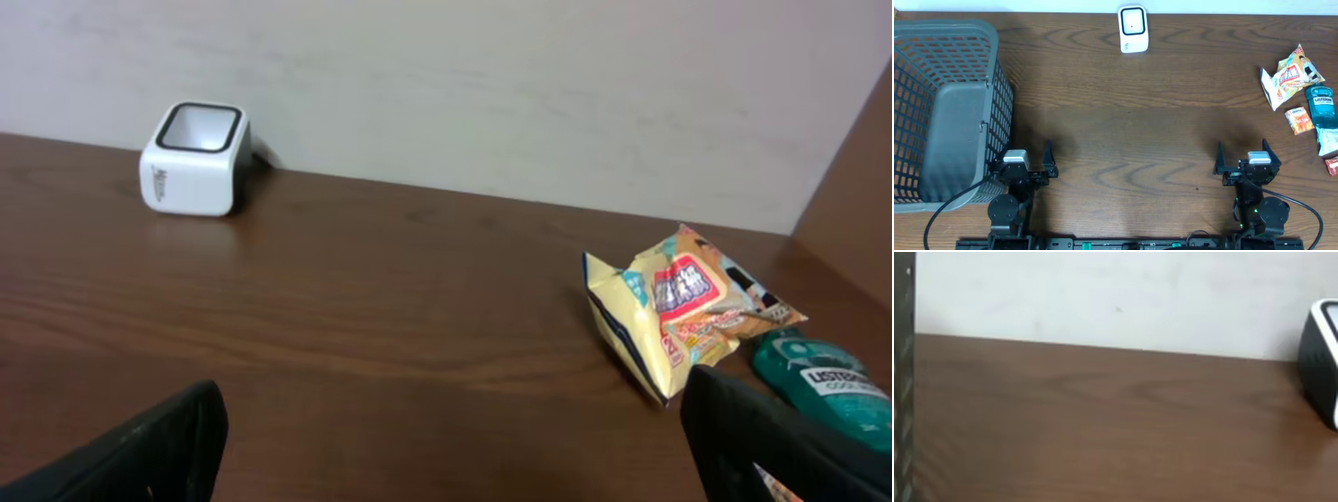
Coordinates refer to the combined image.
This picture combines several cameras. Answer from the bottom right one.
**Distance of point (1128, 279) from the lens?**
58.3cm

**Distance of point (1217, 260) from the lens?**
57.8cm

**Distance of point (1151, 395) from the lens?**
51.9cm

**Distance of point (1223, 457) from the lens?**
43.7cm

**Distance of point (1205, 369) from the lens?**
58.7cm

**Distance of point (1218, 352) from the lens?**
62.2cm

